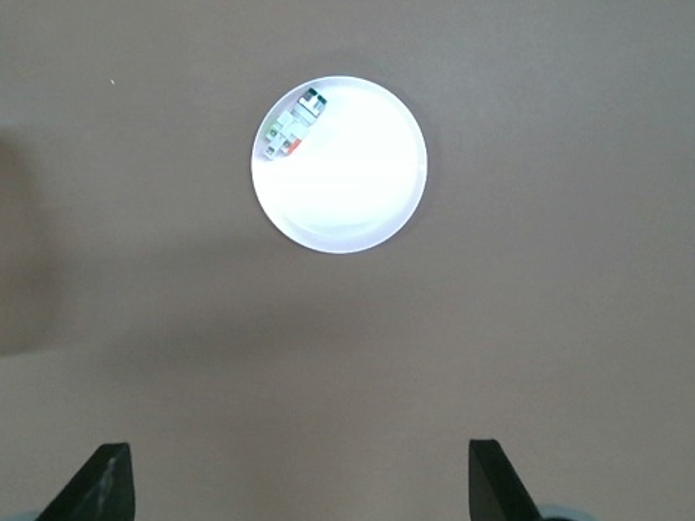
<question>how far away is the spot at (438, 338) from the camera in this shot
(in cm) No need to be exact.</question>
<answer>65 centimeters</answer>
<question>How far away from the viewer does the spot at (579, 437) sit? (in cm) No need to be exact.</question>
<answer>67 centimeters</answer>
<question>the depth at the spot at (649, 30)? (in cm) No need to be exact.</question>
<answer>58 centimeters</answer>
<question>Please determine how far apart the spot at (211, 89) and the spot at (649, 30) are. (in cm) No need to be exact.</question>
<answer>46 centimeters</answer>
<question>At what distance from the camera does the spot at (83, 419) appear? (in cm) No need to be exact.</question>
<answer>67 centimeters</answer>
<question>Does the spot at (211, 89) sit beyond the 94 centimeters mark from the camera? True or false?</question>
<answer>false</answer>
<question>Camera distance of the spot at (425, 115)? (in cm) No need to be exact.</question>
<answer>60 centimeters</answer>
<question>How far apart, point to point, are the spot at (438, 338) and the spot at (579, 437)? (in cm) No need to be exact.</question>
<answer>20 centimeters</answer>
